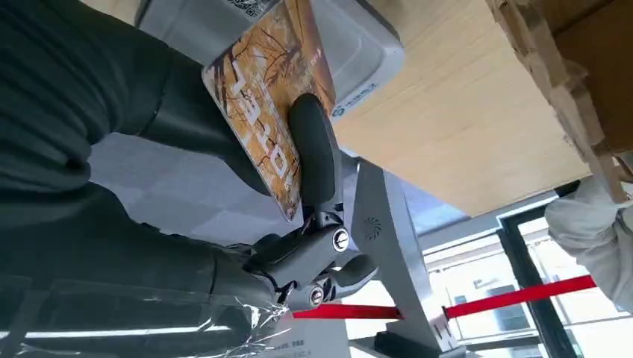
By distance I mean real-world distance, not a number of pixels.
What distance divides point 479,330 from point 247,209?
113.73 inches

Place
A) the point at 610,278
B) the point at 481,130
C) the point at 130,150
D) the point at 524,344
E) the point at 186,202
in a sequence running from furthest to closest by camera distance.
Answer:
the point at 524,344
the point at 186,202
the point at 130,150
the point at 610,278
the point at 481,130

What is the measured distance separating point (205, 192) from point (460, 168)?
1822 mm

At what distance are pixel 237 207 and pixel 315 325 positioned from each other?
1.835 m

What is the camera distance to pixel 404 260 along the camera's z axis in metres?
1.207

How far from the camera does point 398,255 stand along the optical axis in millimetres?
1225

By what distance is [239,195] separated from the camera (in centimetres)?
207.1

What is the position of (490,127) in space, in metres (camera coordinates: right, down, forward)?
(0.162, -0.050, 0.300)

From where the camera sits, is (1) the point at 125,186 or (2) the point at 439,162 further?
(1) the point at 125,186

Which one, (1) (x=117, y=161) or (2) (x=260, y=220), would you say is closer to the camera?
(1) (x=117, y=161)

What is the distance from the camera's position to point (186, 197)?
2002 mm

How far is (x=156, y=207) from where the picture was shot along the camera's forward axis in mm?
2075

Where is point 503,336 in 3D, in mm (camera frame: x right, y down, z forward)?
(1913, 1598, 3281)

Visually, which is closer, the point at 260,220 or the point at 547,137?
the point at 547,137

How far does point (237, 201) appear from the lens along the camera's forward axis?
2144mm

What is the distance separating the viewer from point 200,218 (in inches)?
92.38

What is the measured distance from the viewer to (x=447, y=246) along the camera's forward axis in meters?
3.436

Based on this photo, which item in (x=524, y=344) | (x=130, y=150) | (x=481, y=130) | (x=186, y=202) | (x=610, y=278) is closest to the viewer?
(x=481, y=130)

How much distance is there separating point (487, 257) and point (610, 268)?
10.104 feet

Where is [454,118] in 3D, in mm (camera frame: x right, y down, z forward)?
(119, -55, 279)

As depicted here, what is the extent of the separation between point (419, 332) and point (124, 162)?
1498mm

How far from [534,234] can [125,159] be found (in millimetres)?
3605

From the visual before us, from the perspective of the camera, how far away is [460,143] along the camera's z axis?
0.318 meters
